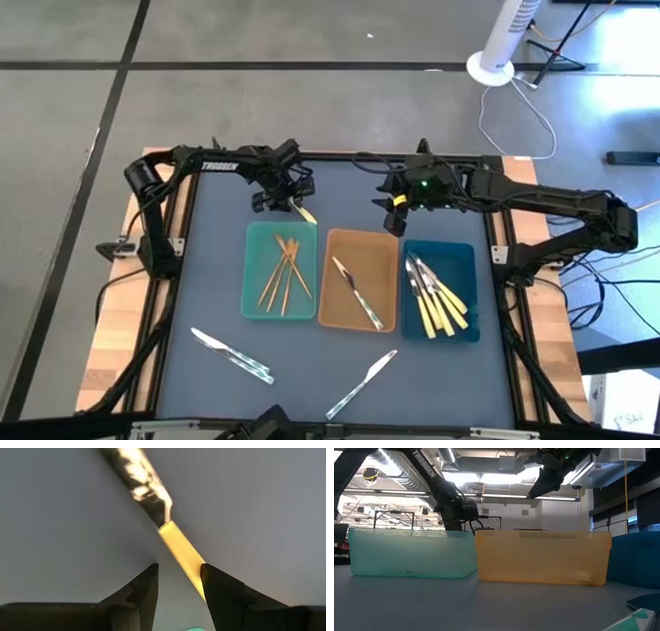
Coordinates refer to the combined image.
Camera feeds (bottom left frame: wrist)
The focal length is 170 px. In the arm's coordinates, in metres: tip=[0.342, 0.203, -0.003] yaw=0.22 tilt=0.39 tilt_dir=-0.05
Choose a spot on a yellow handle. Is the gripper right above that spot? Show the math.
Yellow handle: at (178, 547)
Going straight down, the gripper lands at: (179, 569)
Offset right in the picture ≈ -0.004 m
Offset up in the picture ≈ 0.019 m
Picture right, in the arm's axes = (cos(yaw), sin(yaw)) = (cos(0.22), sin(0.22)) = (0.976, 0.218)
Picture up, in the arm's axes = (-sin(yaw), cos(yaw)) = (-0.218, 0.976)
Move = offset right × picture right + offset up × picture up = -0.004 × (0.976, 0.218) + 0.019 × (-0.218, 0.976) = (-0.008, 0.018) m
Target = tip + move = (0.342, 0.203) + (-0.008, 0.018) = (0.334, 0.221) m
Distance to move = √((-0.008)² + 0.018²) = 0.01970 m
Lined up (within 0.02 m)? 0.01970 < 0.02, so yes
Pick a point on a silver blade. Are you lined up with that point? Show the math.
Silver blade: at (137, 478)
Going straight down, the gripper lands at: (179, 569)
Offset right in the picture ≈ -0.024 m
Offset up in the picture ≈ 0.058 m
Picture right, in the arm's axes = (cos(yaw), sin(yaw)) = (cos(0.22), sin(0.22)) = (0.976, 0.218)
Picture up, in the arm's axes = (-sin(yaw), cos(yaw)) = (-0.218, 0.976)
Move = offset right × picture right + offset up × picture up = -0.024 × (0.976, 0.218) + 0.058 × (-0.218, 0.976) = (-0.036, 0.051) m
Target = tip + move = (0.342, 0.203) + (-0.036, 0.051) = (0.306, 0.254) m
Distance to move = √((-0.036)² + 0.051²) = 0.062 m
Lined up (within 0.02 m)? 0.062 ≥ 0.02, so no
